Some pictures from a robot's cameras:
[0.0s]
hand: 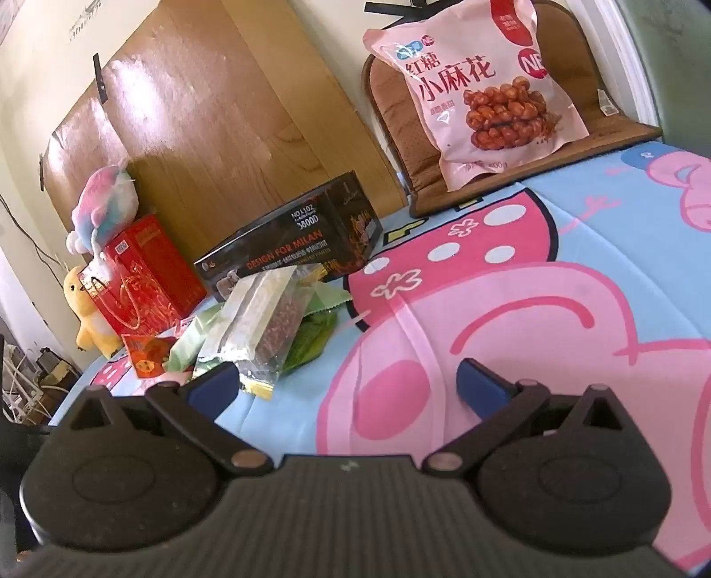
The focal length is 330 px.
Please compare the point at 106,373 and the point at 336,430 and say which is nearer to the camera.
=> the point at 336,430
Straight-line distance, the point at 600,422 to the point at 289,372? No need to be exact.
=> 20 cm
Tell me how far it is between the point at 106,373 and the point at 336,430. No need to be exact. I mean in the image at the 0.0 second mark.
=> 61 cm
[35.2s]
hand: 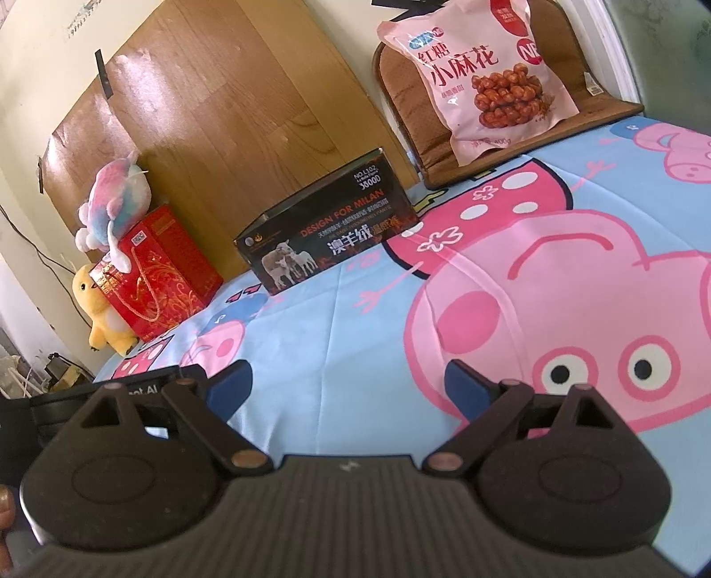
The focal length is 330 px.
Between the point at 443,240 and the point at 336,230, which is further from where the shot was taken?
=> the point at 336,230
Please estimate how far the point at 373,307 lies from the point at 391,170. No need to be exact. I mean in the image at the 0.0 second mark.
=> 31 cm
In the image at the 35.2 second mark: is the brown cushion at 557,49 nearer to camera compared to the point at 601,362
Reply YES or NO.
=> NO
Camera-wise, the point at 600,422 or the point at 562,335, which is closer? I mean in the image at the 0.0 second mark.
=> the point at 600,422
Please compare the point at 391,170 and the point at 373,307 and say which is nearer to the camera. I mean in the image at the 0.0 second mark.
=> the point at 373,307
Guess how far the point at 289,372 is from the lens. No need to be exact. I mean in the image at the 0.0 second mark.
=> 23 cm
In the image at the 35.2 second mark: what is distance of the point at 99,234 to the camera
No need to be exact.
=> 46 cm
